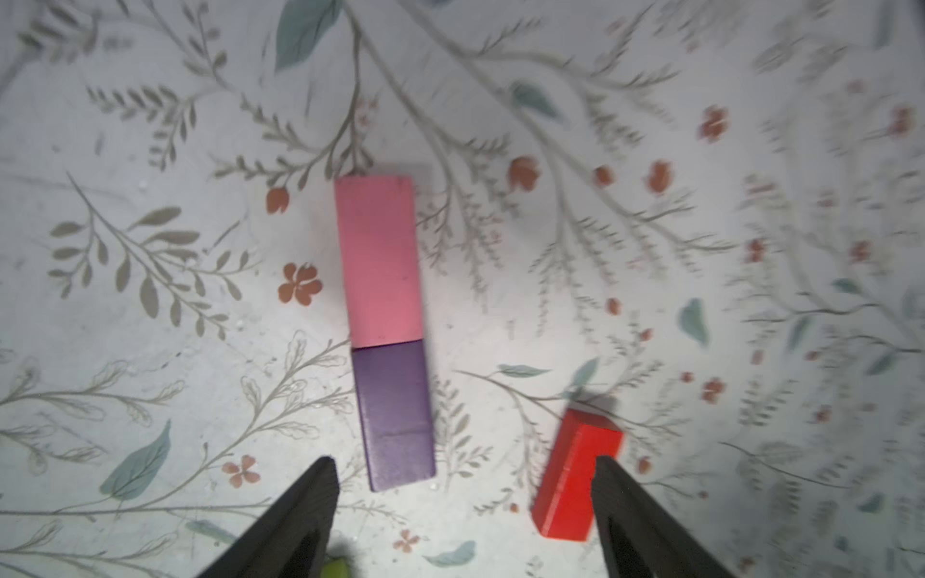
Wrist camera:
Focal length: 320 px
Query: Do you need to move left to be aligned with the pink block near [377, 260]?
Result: yep
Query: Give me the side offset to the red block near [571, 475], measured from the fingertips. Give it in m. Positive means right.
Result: 0.055
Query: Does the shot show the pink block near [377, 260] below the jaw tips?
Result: nope
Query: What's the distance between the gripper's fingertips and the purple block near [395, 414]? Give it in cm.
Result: 4.7
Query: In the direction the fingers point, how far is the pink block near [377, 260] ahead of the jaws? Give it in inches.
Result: 2.0
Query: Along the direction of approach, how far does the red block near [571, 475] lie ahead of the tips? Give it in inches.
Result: 1.7
